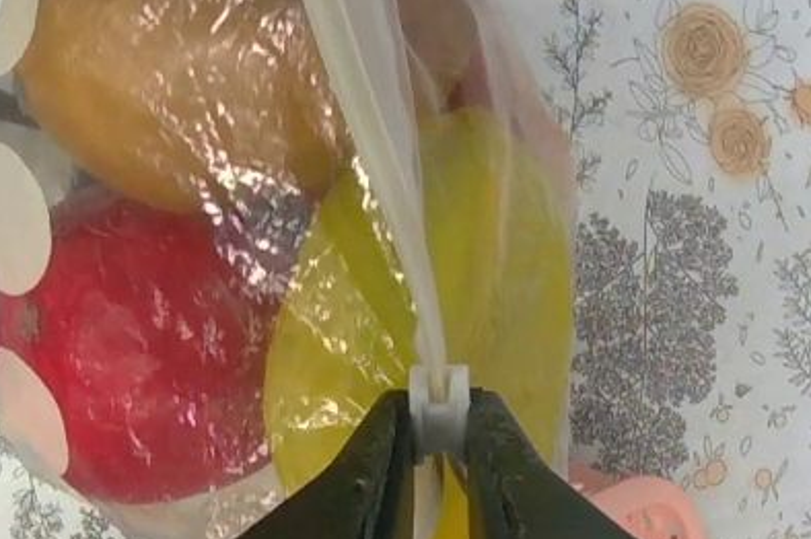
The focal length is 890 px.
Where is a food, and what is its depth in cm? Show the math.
Pixel: (130, 340)
Endpoints: (118, 500), (135, 204)
Size in the image = √((135 - 118)² + (500 - 204)²) = 296 px
Actual size ≈ 5.7 cm
Depth = focal length × actual size / size in the image = 890 × 5.7 / 296 = 17.1 cm
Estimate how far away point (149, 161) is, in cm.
15.2
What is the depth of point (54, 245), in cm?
16.2
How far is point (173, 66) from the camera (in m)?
0.146
